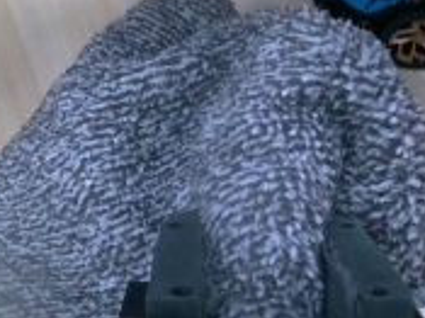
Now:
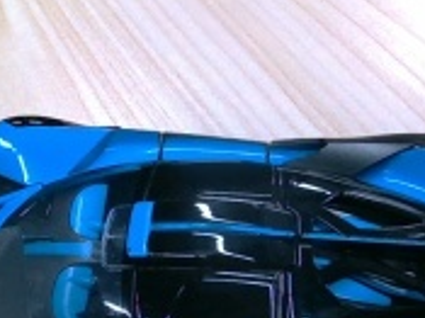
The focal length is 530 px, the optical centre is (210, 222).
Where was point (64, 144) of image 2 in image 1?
out of view
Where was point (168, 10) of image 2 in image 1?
out of view
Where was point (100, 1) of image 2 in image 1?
out of view
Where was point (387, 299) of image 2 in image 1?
out of view
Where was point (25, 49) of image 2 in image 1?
out of view
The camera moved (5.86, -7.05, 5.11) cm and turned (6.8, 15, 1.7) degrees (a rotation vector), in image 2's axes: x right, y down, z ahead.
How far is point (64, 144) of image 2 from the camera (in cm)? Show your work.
Match in image 1: out of view, so can't triangulate
Estimated depth ≈ 11.9 cm
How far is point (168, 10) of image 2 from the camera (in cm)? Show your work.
Match in image 1: out of view, so can't triangulate
Estimated depth ≈ 18.1 cm
